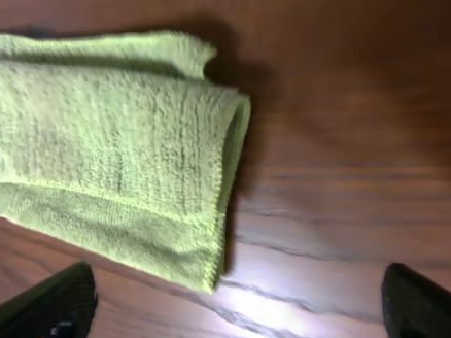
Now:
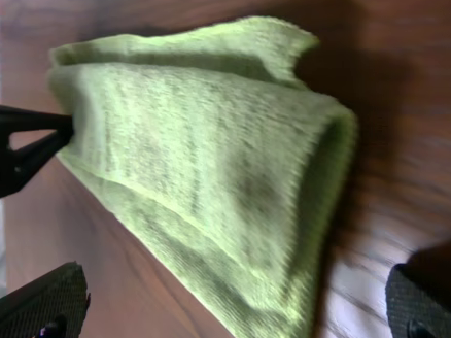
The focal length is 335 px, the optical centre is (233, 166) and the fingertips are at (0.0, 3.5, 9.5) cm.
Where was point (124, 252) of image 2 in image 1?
[1, 269]
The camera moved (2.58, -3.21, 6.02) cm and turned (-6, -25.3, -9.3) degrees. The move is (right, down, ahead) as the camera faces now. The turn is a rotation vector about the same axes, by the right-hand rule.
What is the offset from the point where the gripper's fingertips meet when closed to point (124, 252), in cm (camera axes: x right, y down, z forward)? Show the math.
Same point in image 1: (1, 269)
Lens distortion: small
Corrected for the turn = (1, 269) rotated by (6, 25.3, 9.3) degrees = (172, 197)
Parallax in y = 197 - 252 = -55 px
Pixels from centre = 197 - 166 = 31 px
Depth = (focal length * move down - pixels from centre * move ahead) / parallax = (335 * (-3.21) - 31 * 6.02) / (-55) = (-1075.35 - 186.62) / (-55) = -1261.97 / (-55) = 22.9 cm
Right of the camera = (x - centre x) * depth / focal length = (124 - 233) * 22.9 / 335 = -7.5 cm
Down from the camera = (y - centre y) * depth / focal length = (252 - 166) * 22.9 / 335 = 5.9 cm
Offset = (right, down, depth) - fingertips = (-7.5, 5.9, 22.9) - (0.0, 3.5, 9.5) = (-7.5, 2.4, 13.4) cm
Would the fingertips close on that exact spot? no
